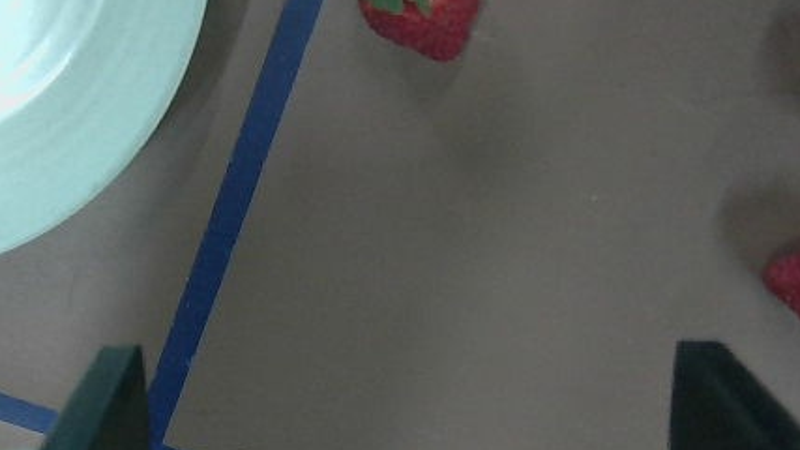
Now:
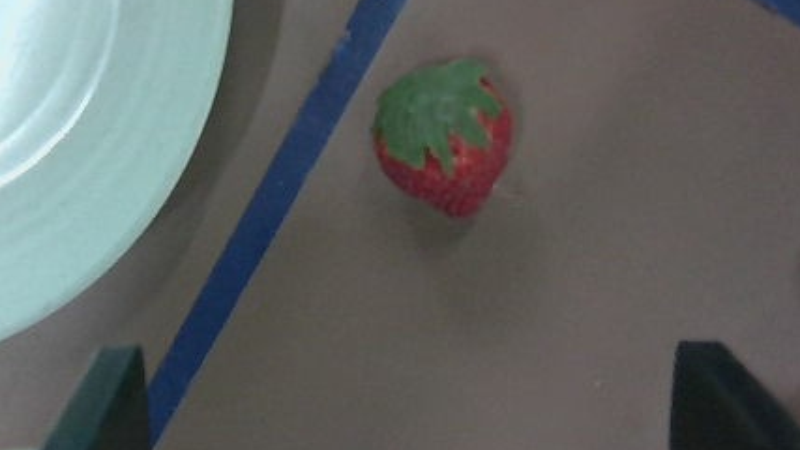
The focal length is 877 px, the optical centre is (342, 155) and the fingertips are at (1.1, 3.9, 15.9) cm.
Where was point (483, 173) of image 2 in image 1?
[457, 11]
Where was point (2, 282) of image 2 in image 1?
[50, 177]
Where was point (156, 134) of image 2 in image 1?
[165, 25]
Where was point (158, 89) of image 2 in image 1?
out of view
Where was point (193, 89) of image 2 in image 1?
out of view
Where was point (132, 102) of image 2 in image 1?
[139, 0]
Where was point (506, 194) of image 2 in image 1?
[484, 36]
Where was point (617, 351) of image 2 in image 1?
[604, 166]
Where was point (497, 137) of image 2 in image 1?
out of view
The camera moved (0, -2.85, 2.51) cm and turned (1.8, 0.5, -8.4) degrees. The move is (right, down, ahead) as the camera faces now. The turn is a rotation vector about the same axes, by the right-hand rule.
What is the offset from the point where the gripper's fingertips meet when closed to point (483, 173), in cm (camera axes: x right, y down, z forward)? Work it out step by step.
In image 1: (457, 11)
Lens distortion: small
Without the rotation = (457, 11) rotated by (-1.8, -0.5, 8.4) degrees = (466, 57)
Shift in y = 57 - 173 = -116 px
Pixels from centre = 57 - 155 = -98 px
Depth = (focal length * move down - pixels from centre * move ahead) / shift = (877 * (-2.85) - (-98) * 2.51) / (-116) = (-2499.45 - (-245.98)) / (-116) = -2253.47 / (-116) = 19.4 cm
Right of the camera = (x - centre x) * depth / focal length = (483 - 342) * 19.4 / 877 = 3.1 cm
Down from the camera = (y - centre y) * depth / focal length = (173 - 155) * 19.4 / 877 = 0.4 cm
Offset = (right, down, depth) - fingertips = (3.1, 0.4, 19.4) - (1.1, 3.9, 15.9) = (2.0, -3.5, 3.5) cm
If I closed now, would that point be between the fingertips? no
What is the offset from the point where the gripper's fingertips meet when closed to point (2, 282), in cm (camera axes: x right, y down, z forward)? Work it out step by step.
In image 1: (50, 177)
Lens distortion: small
Without the rotation = (50, 177) rotated by (-1.8, -0.5, 8.4) degrees = (39, 161)
Shift in y = 161 - 282 = -121 px
Pixels from centre = 161 - 155 = 6 px
Depth = (focal length * move down - pixels from centre * move ahead) / shift = (877 * (-2.85) - 6 * 2.51) / (-121) = (-2499.45 - 15.06) / (-121) = -2514.51 / (-121) = 20.8 cm
Right of the camera = (x - centre x) * depth / focal length = (2 - 342) * 20.8 / 877 = -8.1 cm
Down from the camera = (y - centre y) * depth / focal length = (282 - 155) * 20.8 / 877 = 3.0 cm
Offset = (right, down, depth) - fingertips = (-8.1, 3.0, 20.8) - (1.1, 3.9, 15.9) = (-9.2, -0.9, 4.9) cm
If I closed now, would that point be between the fingertips? no
